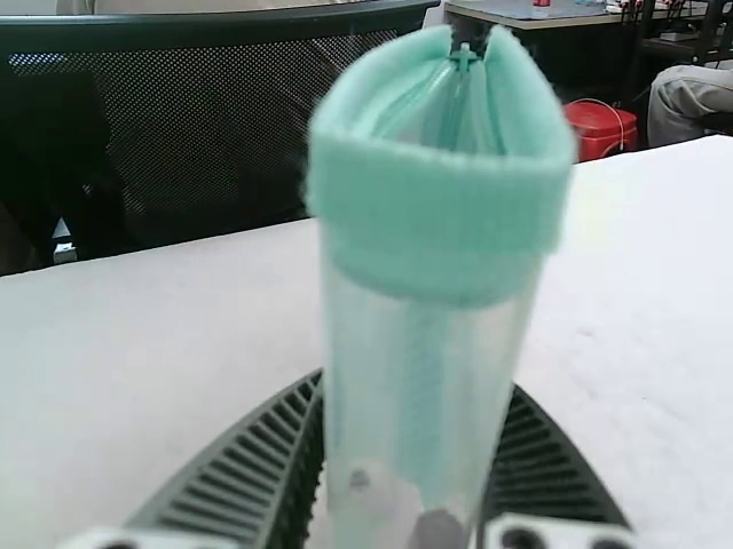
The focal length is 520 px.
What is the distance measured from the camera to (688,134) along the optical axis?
1.46 m

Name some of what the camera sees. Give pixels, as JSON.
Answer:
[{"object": "black mesh chair", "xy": [171, 114]}]

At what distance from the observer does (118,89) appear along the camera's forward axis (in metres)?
0.52

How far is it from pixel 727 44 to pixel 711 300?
1.66 meters

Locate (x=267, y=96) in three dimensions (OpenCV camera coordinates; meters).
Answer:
(-0.112, -0.198, 0.575)

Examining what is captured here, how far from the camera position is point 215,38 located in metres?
0.51

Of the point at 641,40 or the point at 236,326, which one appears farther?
the point at 641,40

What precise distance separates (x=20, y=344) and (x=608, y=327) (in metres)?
0.41

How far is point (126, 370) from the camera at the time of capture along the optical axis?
0.34 meters

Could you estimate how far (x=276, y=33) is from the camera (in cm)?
52.5

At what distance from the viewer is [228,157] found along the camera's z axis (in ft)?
2.00

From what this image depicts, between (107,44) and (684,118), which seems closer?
(107,44)

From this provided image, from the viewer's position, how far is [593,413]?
0.30 meters

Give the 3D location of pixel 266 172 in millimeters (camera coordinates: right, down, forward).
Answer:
(-125, -127, 635)

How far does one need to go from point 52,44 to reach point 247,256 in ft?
0.85

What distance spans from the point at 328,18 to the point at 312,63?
0.161 feet

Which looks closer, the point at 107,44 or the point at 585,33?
the point at 107,44

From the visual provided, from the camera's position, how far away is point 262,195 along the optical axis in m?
0.65
